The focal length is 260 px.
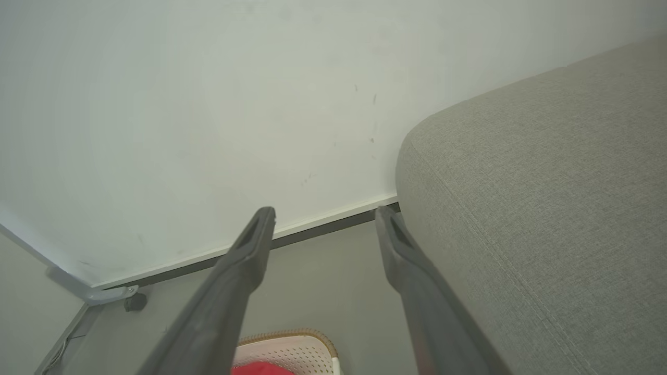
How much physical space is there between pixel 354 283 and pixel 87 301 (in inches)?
34.89

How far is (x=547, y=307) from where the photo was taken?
185mm

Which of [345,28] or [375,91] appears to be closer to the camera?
[345,28]

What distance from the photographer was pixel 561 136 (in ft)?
0.853

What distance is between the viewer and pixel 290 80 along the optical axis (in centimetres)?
51.7

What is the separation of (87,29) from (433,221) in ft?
2.311

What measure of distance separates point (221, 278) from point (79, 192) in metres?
0.882

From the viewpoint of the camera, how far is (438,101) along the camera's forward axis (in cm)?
55.2

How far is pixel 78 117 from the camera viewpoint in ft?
1.773

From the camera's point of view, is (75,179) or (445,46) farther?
(75,179)

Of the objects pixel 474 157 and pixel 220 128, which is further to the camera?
pixel 220 128

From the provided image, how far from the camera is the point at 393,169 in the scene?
0.650 metres

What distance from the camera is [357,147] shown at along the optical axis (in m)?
0.610

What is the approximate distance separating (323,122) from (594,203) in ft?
1.577

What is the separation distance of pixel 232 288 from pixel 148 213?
806 millimetres

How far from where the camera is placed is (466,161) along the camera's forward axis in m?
0.311

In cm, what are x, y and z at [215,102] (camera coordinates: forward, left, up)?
(53.7, 25.2, 22.2)

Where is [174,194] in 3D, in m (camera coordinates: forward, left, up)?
(0.670, 0.427, 0.031)

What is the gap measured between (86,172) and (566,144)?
0.951m

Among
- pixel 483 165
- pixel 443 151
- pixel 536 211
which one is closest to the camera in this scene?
pixel 536 211

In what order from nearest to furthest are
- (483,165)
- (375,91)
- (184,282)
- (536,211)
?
(536,211) → (483,165) → (375,91) → (184,282)

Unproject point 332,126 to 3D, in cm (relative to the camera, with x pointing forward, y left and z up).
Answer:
(57.8, 0.3, 18.2)

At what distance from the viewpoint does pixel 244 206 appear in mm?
704
